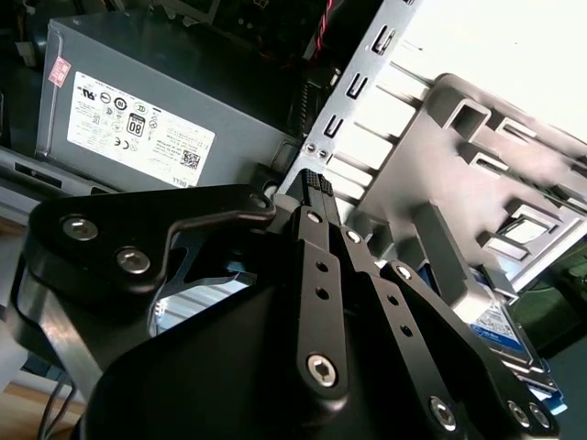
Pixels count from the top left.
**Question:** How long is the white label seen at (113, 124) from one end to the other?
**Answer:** 7.7 cm.

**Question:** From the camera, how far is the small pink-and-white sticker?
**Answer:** 18.7 cm.

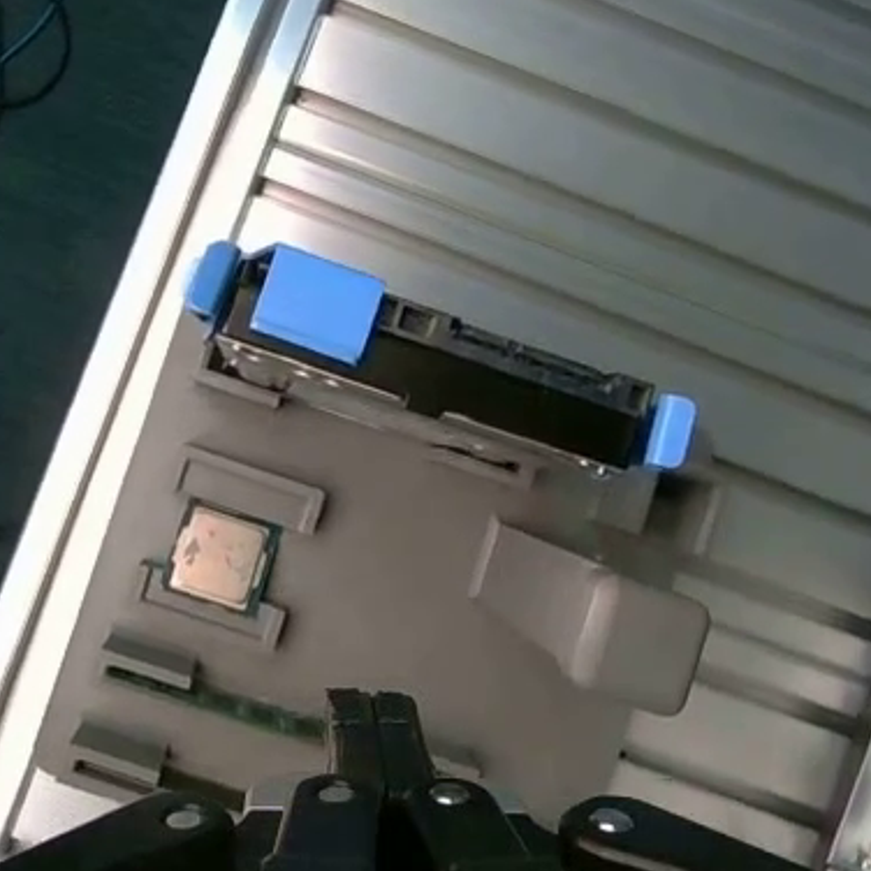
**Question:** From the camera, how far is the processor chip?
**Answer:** 34.6 cm.

